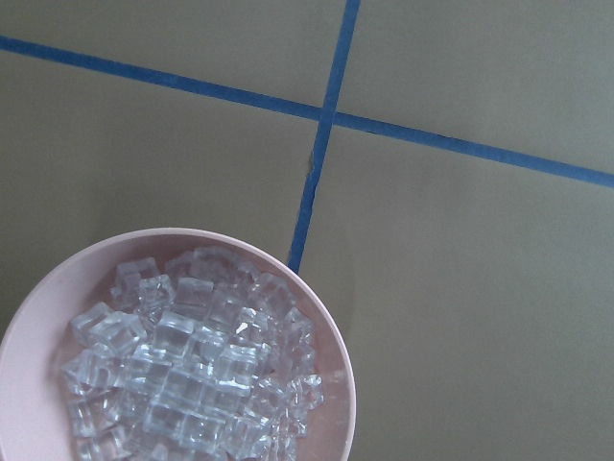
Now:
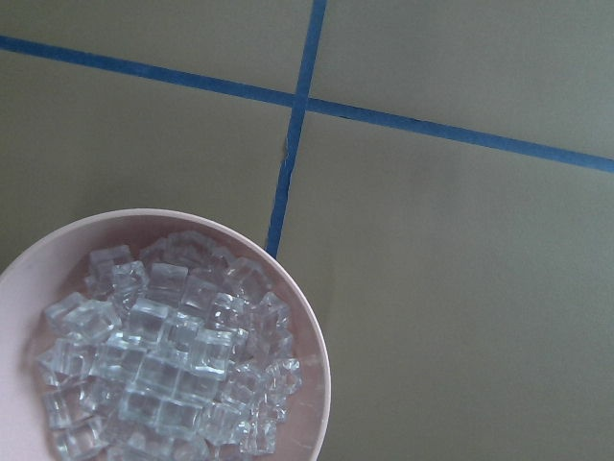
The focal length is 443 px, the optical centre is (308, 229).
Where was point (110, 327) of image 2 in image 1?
[136, 338]
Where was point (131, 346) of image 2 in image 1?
[156, 359]
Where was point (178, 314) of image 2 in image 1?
[203, 328]
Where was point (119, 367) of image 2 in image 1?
[144, 379]
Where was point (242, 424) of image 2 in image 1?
[263, 437]
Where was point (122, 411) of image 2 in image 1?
[146, 423]
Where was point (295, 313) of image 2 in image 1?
[319, 329]
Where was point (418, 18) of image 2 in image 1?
[449, 34]
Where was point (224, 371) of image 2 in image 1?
[247, 386]
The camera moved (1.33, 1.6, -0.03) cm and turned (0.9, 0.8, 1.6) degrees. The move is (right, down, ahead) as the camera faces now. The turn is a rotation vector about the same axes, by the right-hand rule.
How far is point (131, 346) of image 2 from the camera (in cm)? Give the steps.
In image 1: (156, 359)
Lens distortion: small
With the camera's turn undone = (156, 359) rotated by (-0.9, -0.8, -1.6) degrees = (152, 372)
Disparity in y = 372 - 346 = 26 px
Pixels from centre = 372 - 229 = 143 px
Depth = (focal length * move down - pixels from centre * move ahead) / disparity = (443 * 1.6 - 143 * (-0.03)) / 26 = (708.8 - (-4.29)) / 26 = 713.09 / 26 = 27.4 cm
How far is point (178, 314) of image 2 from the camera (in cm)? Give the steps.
In image 1: (203, 328)
Lens distortion: small
With the camera's turn undone = (203, 328) rotated by (-0.9, -0.8, -1.6) degrees = (199, 339)
Disparity in y = 339 - 314 = 25 px
Pixels from centre = 339 - 229 = 110 px
Depth = (focal length * move down - pixels from centre * move ahead) / disparity = (443 * 1.6 - 110 * (-0.03)) / 25 = (708.8 - (-3.3)) / 25 = 712.1 / 25 = 28.5 cm
